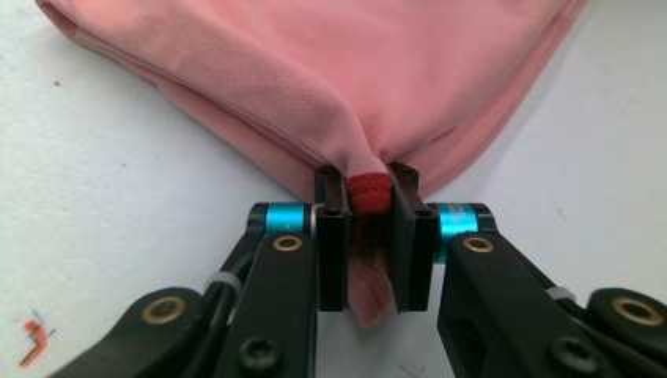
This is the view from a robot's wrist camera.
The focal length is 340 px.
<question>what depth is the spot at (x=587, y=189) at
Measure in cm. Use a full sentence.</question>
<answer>From the viewpoint of this photo, the spot at (x=587, y=189) is 12.8 centimetres away.</answer>
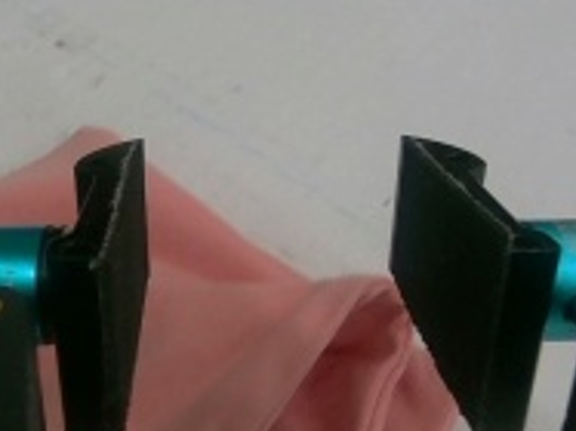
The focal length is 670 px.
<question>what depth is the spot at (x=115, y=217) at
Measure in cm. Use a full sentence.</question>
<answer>From the viewpoint of this photo, the spot at (x=115, y=217) is 8.5 centimetres away.</answer>
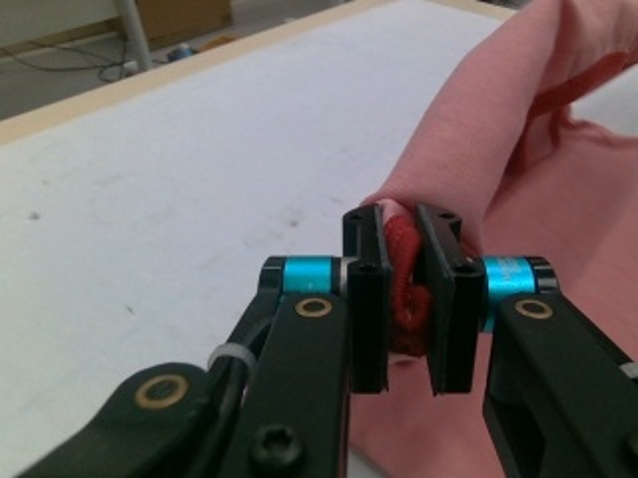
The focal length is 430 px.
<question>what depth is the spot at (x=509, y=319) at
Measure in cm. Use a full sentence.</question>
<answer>From the viewpoint of this photo, the spot at (x=509, y=319) is 6.7 centimetres away.</answer>
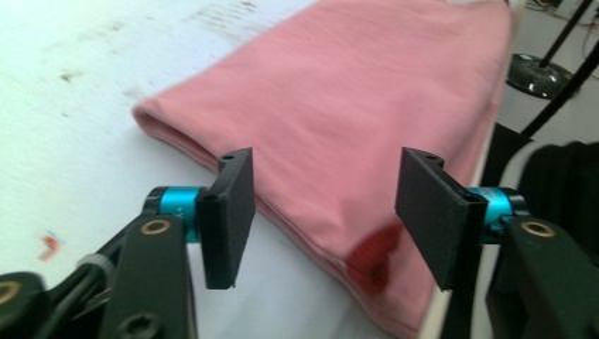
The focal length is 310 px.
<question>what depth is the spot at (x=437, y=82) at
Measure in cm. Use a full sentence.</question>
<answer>From the viewpoint of this photo, the spot at (x=437, y=82) is 22.0 centimetres away.</answer>
